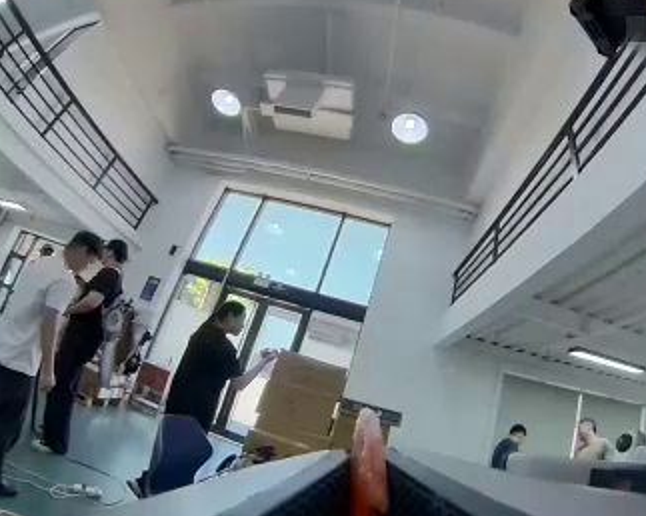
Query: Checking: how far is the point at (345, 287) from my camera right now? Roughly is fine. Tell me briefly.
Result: The depth is 4.8 metres.
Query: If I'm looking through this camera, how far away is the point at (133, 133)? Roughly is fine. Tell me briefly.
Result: Maybe 4.7 metres.
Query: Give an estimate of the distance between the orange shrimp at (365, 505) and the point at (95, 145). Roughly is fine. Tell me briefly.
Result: ~5.6 metres
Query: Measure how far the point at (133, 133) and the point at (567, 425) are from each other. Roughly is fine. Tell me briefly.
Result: About 8.4 metres, straight-line.
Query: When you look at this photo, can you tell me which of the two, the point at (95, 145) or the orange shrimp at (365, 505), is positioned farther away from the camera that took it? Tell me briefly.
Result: The point at (95, 145), by depth.
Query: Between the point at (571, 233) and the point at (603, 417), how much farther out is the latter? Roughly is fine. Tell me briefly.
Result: It's 1.7 metres farther away.
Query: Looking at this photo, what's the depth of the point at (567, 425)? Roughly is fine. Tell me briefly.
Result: Somewhere near 3.3 metres.
